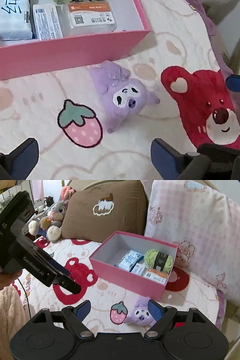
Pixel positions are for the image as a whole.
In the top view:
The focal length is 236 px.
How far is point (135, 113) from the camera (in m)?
0.383
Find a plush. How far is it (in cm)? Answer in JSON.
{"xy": [123, 96], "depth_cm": 36.7}
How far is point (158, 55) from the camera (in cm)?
45.8
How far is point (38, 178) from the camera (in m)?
0.321
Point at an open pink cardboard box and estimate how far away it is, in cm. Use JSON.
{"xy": [39, 60], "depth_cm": 32.5}
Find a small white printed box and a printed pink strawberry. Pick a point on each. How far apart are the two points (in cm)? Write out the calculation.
Small white printed box: at (45, 20), depth: about 38.0 cm
Printed pink strawberry: at (80, 124), depth: about 36.8 cm
Offset in the image plane: about 18.2 cm
Depth offset = 38.0 - 36.8 = 1.2 cm
Total distance = sqrt(offset in the image plane^2 + depth offset^2) = sqrt(18.2^2 + 1.2^2) = 18.2 cm
